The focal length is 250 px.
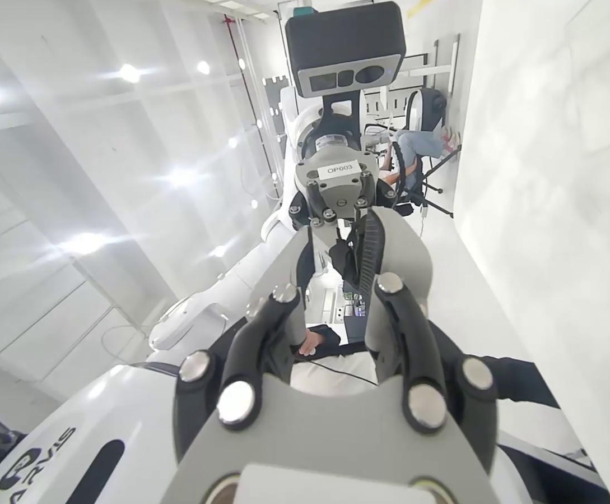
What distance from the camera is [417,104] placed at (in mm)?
2351

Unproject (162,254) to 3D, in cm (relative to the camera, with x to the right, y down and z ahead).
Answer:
(-241.8, -0.6, 465.4)

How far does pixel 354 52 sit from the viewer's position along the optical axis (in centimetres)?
12.3

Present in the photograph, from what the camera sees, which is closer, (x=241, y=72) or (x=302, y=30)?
(x=302, y=30)

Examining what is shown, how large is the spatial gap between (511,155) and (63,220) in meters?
5.14

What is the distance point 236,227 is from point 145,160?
223.8 centimetres

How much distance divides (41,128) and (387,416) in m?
5.04

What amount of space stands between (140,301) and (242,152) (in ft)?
12.08

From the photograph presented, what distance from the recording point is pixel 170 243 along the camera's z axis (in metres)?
4.77

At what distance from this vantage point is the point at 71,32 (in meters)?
3.47

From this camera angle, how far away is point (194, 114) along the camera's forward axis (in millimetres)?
4903

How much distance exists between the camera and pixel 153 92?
4305mm

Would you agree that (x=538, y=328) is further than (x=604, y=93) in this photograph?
Yes

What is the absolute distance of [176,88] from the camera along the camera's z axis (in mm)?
4580

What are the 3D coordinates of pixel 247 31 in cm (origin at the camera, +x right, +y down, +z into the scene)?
(-131.9, -514.3, 546.3)

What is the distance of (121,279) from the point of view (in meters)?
4.63

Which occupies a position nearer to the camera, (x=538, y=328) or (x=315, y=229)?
(x=315, y=229)
